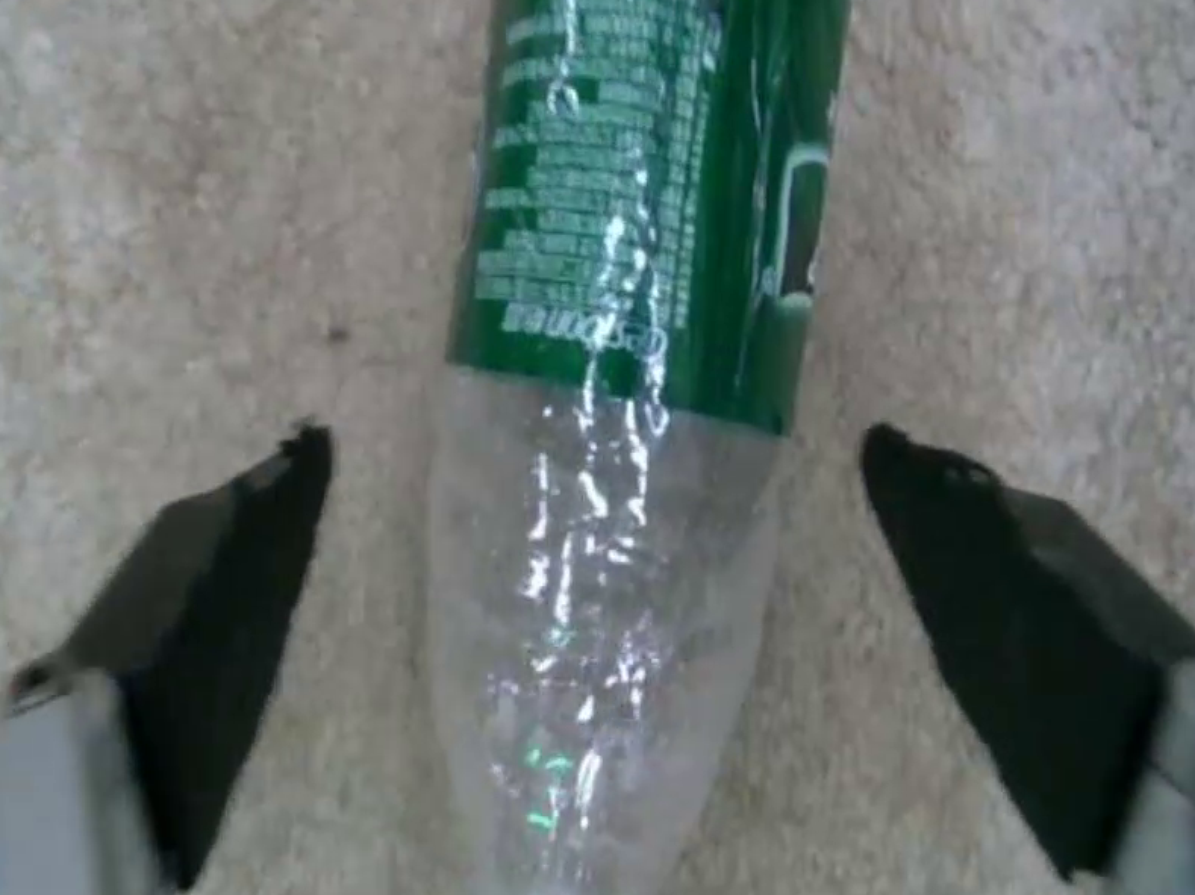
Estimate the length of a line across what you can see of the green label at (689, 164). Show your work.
True size ≈ 5.4 cm
Edges: (484, 137), (825, 183)
Apparent size = sqrt((825 - 484)^2 + (183 - 137)^2) = 344 px
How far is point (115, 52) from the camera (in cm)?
17.5
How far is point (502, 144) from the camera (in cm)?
11.3
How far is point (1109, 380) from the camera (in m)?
0.158
